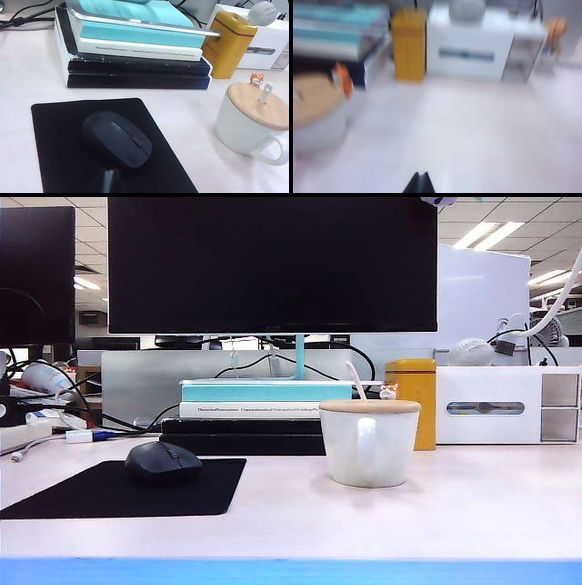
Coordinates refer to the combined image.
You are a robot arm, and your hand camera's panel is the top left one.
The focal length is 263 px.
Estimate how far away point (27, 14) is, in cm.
62.4
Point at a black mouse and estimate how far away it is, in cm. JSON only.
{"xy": [116, 138], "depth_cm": 32.8}
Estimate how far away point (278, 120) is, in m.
0.374
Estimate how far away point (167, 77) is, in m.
0.504
